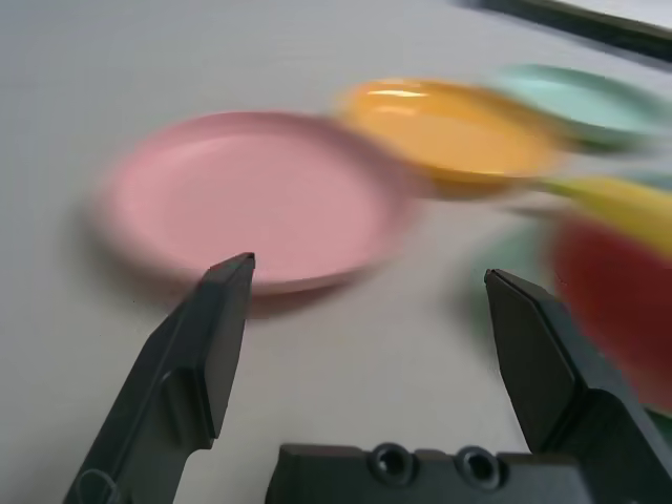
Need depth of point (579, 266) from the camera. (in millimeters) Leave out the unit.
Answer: 177
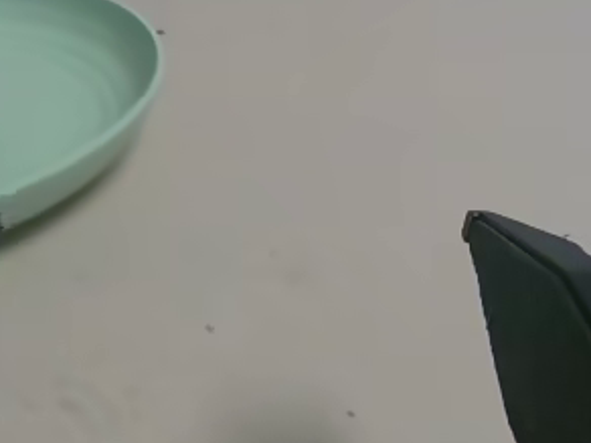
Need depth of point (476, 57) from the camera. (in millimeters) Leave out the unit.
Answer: 336
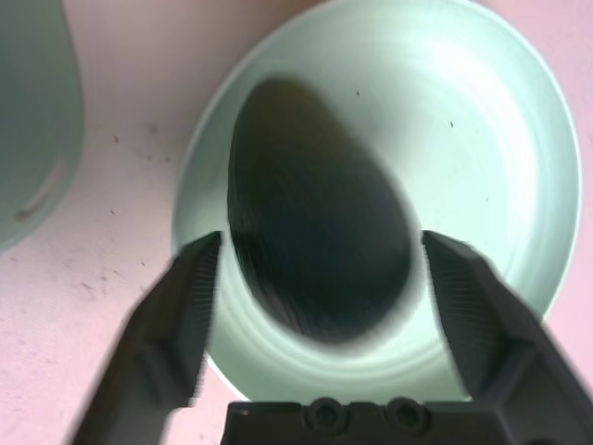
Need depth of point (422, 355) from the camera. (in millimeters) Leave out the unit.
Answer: 206
